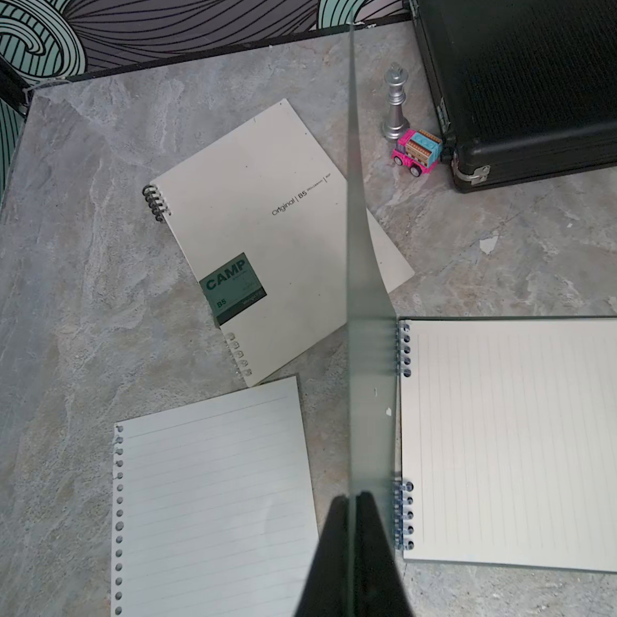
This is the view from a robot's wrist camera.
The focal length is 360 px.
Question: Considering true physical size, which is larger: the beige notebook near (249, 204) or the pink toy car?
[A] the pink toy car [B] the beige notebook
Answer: [B]

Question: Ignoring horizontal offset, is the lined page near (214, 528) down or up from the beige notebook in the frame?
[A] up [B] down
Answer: [B]

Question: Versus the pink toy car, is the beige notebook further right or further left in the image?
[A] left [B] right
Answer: [A]

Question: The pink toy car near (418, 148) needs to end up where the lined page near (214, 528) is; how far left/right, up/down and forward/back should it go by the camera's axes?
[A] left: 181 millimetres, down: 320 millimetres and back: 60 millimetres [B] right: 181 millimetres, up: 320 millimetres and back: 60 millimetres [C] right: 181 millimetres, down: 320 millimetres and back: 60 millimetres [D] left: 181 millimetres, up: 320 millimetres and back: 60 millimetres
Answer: [A]

